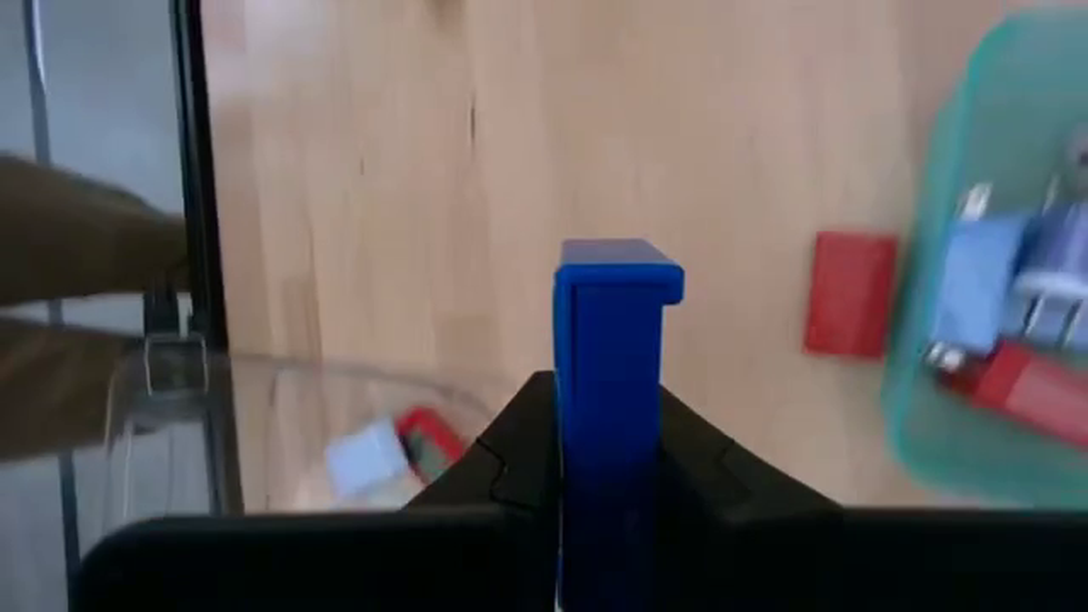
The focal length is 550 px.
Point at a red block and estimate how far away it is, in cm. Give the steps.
Location: (852, 289)
Edge pixels: (844, 354), (857, 234)
Apparent span = √((857 − 844)² + (354 − 234)²) = 121 px
Actual span ≈ 6.1 cm
Distance from the camera = focal length × actual span / apparent span = 550 × 6.1 / 121 = 27.7 cm
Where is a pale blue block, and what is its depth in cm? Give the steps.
Location: (364, 456)
Edge pixels: (353, 433), (375, 484)
Apparent span = √((375 − 353)² + (484 − 433)²) = 56 px
Actual span ≈ 3.7 cm
Distance from the camera = focal length × actual span / apparent span = 550 × 3.7 / 56 = 36.3 cm
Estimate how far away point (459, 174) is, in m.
0.359
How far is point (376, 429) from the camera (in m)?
0.369
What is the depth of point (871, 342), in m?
0.270
